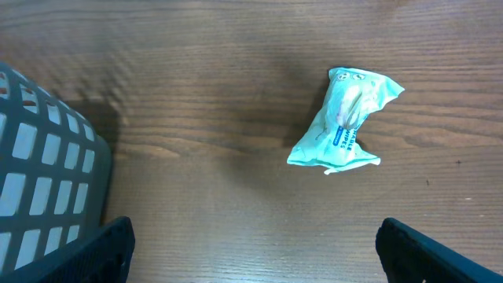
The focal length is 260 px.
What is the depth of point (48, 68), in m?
0.325
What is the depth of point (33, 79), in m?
0.323
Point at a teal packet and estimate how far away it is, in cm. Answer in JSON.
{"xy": [362, 90], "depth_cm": 24.0}
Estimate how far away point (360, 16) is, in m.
0.305
